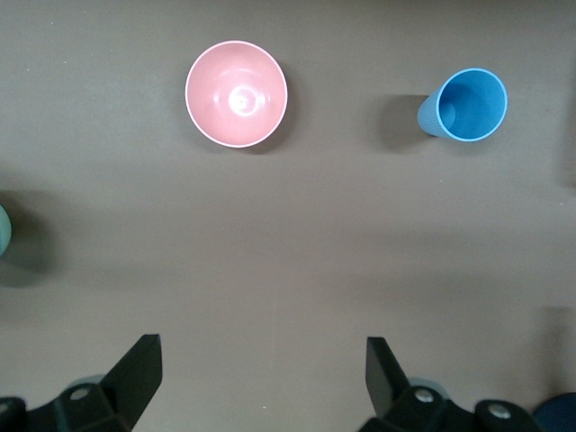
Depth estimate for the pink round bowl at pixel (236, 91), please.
around 49.4 centimetres
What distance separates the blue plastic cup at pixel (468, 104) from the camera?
around 46.8 centimetres
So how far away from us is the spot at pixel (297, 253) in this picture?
around 54.7 centimetres
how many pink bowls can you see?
there is one pink bowl.
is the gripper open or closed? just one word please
open
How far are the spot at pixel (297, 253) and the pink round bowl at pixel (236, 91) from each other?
around 25.7 centimetres
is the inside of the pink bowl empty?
yes, there's nothing inside the pink bowl.
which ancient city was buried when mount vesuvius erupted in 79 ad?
pompeii was buried by the eruption of mount vesuvius in 79 ad.
